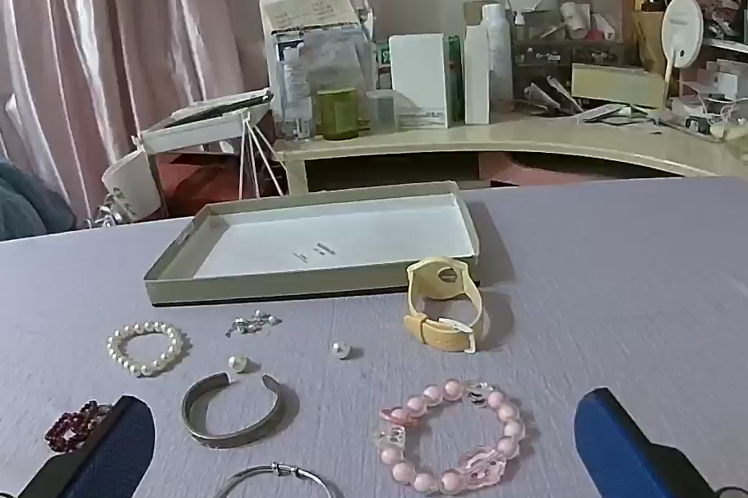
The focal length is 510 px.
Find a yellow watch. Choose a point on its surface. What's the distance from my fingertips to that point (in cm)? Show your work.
Where the fingertips would meet: at (370, 393), depth ~ 12.9 cm
Yellow watch: at (432, 279), depth ~ 39.0 cm
Ahead = object depth - fingertip depth = 39.0 - 12.9 = 26.1 cm
Right of the fingertips ~ 5.0 cm
Down from the fingertips ~ -1.6 cm
Total distance = sqrt(ahead**2 + right**2 + down**2) = sqrt(26.1**2 + 5.0**2 + (-1.6)**2) = 26.6 cm
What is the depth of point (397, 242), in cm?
50.6
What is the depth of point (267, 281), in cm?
42.1
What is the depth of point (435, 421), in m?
0.283
